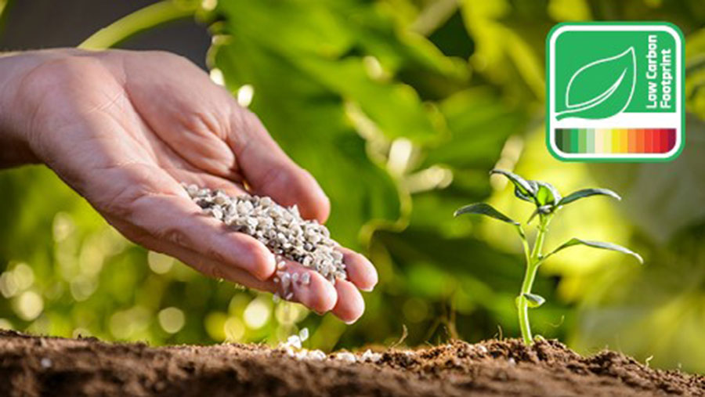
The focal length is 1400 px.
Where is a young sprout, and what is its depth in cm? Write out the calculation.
Pixel: (535, 252)
Opposite edges: (530, 343), (543, 182)
Span in the image = √((543 − 530)² + (343 − 182)²) = 162 px
Physical span ≈ 6.8 cm
Distance from the camera = focal length × physical span ÷ span in the image = 1400 × 6.8 ÷ 162 = 58.8 cm
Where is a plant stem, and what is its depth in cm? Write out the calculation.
Pixel: (530, 277)
Opposite edges: (524, 341), (541, 216)
Span in the image = √((541 − 524)² + (341 − 216)²) = 126 px
Physical span ≈ 5.4 cm
Distance from the camera = focal length × physical span ÷ span in the image = 1400 × 5.4 ÷ 126 = 60.0 cm
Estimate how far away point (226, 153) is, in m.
0.715
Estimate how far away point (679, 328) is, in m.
0.858
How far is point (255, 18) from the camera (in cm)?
88.5
